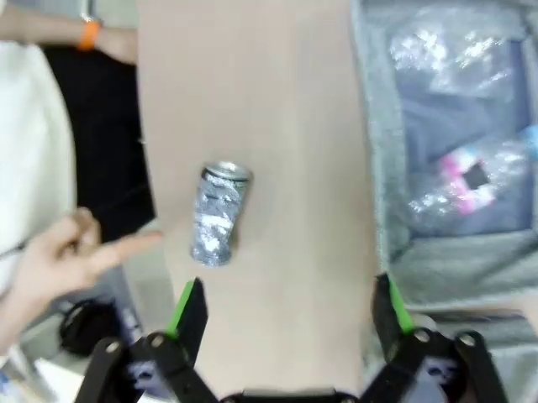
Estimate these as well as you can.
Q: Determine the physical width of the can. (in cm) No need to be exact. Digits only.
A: 5
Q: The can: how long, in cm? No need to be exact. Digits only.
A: 12
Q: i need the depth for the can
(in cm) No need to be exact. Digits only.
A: 32
